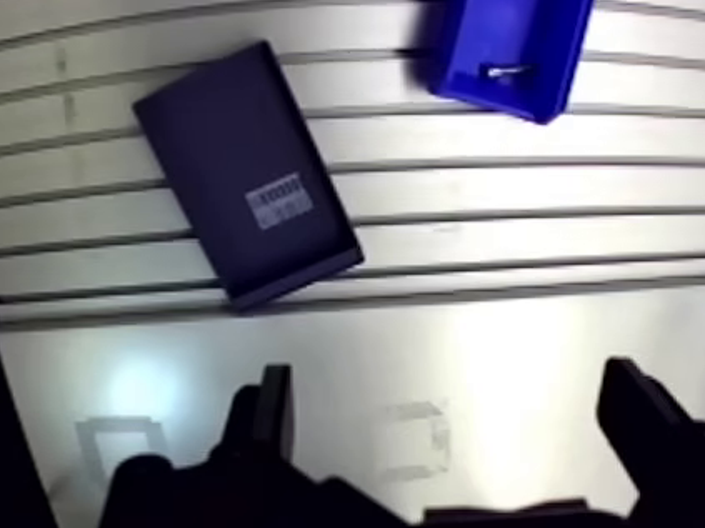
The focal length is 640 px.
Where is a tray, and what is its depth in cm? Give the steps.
Position in the image: (219, 135)
Edge pixels: (181, 209), (315, 148)
Size in pixels = sqrt((315 - 181)**2 + (209 - 148)**2) = 147 px
Actual size ~ 12.8 cm
Distance = focal length * actual size / size in pixels = 640 * 12.8 / 147 = 55.7 cm
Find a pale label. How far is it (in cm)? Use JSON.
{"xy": [279, 202], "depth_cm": 55.9}
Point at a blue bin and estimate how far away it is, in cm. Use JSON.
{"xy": [549, 24], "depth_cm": 49.6}
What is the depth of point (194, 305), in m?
0.601
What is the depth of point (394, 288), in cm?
60.2
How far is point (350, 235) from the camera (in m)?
0.561
